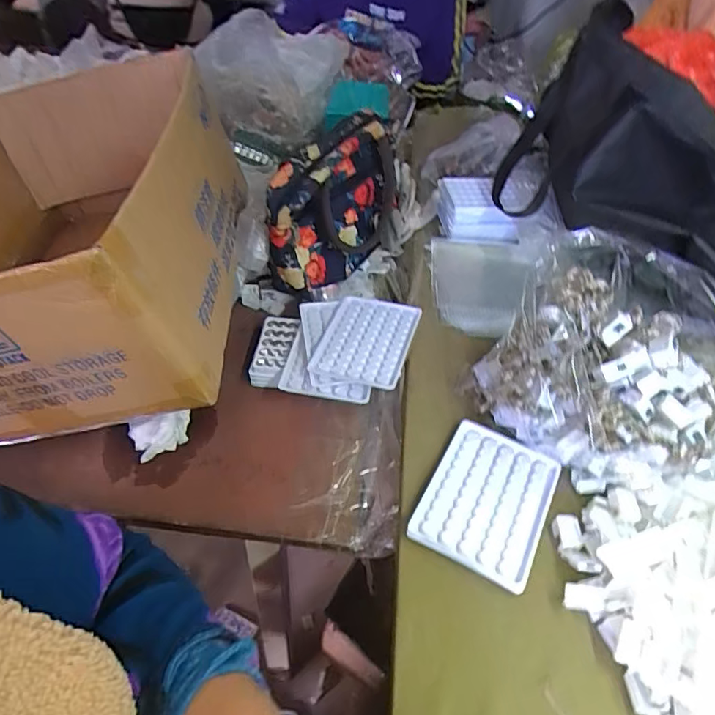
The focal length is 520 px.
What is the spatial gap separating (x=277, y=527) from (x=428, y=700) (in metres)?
0.183

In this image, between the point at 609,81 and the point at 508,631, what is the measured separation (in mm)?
563

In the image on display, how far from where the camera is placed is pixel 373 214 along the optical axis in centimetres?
66.6

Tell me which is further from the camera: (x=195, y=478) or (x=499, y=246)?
(x=499, y=246)

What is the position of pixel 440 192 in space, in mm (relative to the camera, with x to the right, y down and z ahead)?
(112, -222, 699)

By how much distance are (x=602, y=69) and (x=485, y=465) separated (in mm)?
455

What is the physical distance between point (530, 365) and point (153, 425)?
0.351m

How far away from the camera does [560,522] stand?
415mm

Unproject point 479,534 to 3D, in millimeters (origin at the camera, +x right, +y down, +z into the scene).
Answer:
(95, 138, 401)

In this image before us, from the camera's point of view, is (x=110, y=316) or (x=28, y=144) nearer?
(x=110, y=316)

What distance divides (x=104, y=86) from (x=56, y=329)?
429 mm

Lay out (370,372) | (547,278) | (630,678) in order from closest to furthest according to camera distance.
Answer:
(630,678)
(547,278)
(370,372)

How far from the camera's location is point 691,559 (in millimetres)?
367

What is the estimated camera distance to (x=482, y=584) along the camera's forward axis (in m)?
0.379

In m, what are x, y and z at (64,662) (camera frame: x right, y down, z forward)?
(-0.127, 0.132, 0.225)

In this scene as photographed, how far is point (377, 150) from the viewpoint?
2.105 feet

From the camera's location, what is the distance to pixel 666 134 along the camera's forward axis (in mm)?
537

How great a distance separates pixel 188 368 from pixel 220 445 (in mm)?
115

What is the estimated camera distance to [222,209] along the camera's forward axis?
1.787 feet

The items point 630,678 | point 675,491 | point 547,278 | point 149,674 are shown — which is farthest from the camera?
point 547,278

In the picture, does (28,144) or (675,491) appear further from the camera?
(28,144)

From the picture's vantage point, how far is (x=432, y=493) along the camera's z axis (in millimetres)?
424

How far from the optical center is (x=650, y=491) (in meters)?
0.409
